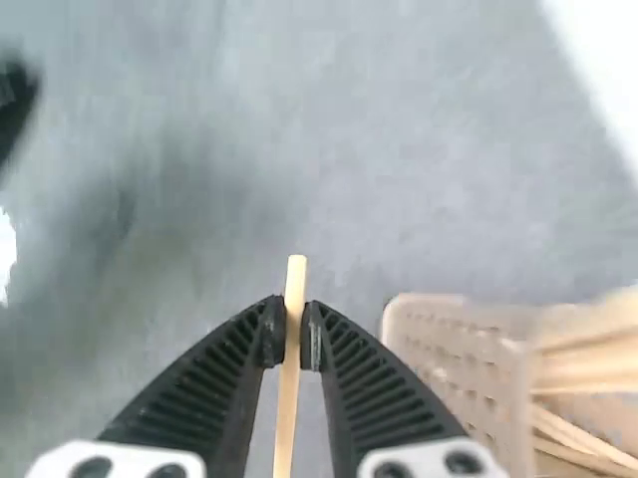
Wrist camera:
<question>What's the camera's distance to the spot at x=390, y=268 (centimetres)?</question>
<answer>32.5 centimetres</answer>
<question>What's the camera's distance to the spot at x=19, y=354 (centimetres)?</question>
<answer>26.0 centimetres</answer>
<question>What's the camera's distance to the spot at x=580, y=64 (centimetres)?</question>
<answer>37.4 centimetres</answer>
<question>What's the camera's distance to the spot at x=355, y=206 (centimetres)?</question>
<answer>32.0 centimetres</answer>
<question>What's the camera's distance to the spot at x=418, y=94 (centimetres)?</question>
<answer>33.7 centimetres</answer>
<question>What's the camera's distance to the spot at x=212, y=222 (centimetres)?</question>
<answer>29.2 centimetres</answer>
